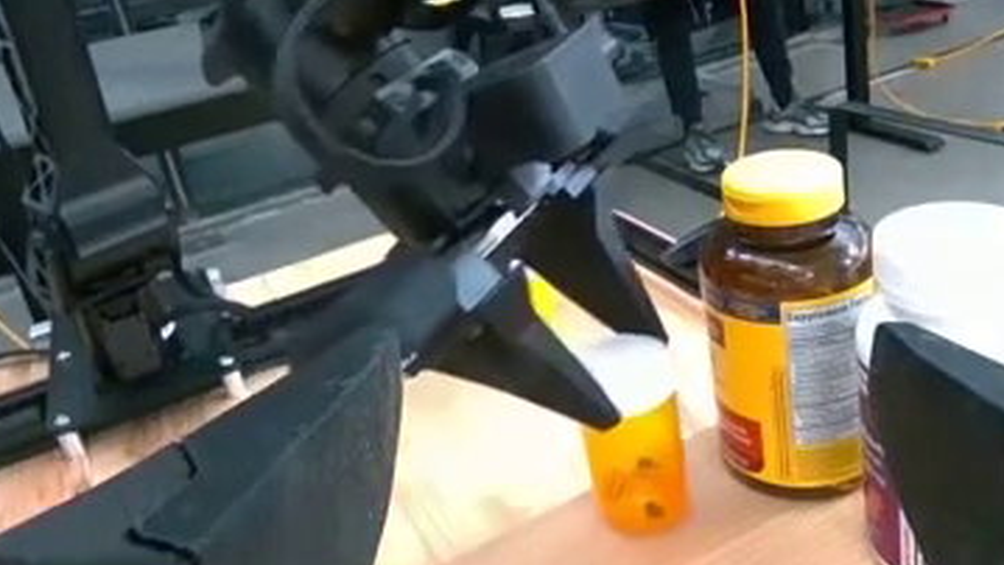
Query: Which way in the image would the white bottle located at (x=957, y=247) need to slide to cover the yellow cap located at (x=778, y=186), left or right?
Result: left
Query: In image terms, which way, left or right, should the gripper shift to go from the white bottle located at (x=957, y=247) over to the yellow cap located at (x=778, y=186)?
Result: left
